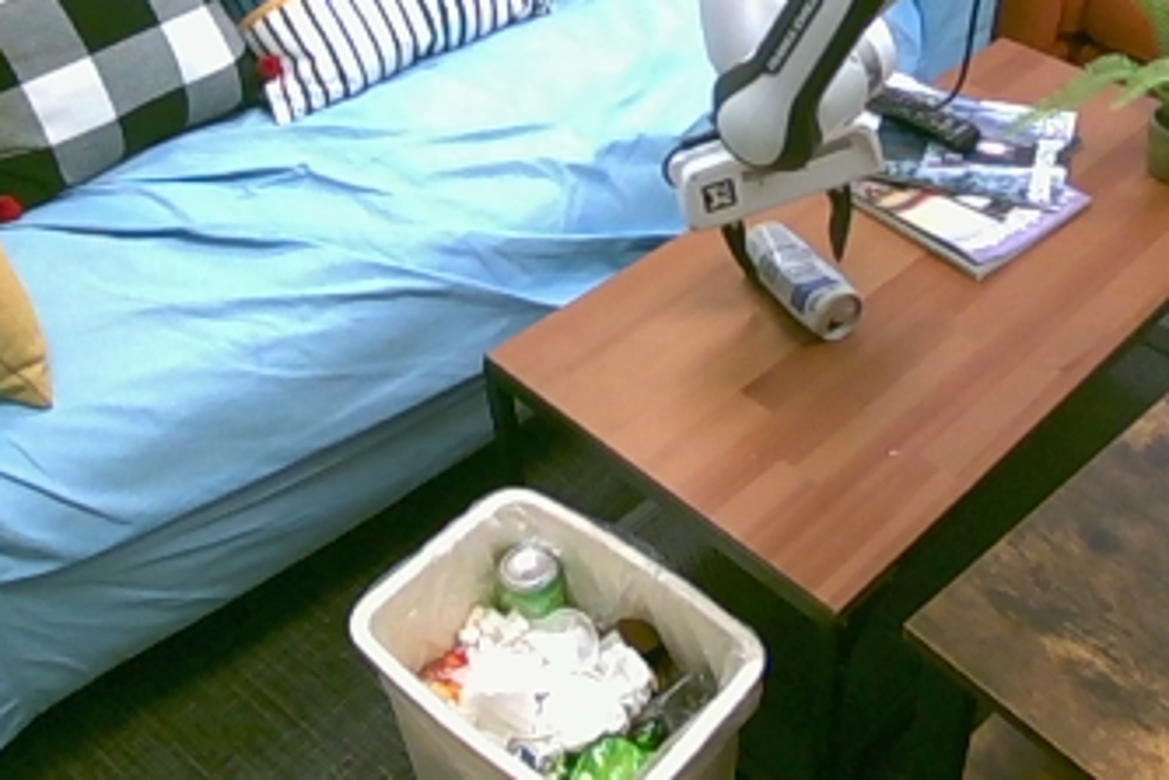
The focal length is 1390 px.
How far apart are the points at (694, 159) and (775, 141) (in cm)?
19.4
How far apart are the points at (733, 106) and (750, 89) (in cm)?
2.5
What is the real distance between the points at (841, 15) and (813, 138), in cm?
12.6
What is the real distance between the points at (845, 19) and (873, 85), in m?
0.157
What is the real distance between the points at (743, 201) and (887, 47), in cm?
22.8
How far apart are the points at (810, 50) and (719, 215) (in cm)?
30.4
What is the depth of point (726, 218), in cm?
130.9
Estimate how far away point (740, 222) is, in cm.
132.5
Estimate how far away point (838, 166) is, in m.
1.315
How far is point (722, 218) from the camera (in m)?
1.307
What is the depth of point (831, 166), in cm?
131.3
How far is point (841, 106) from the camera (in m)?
1.124
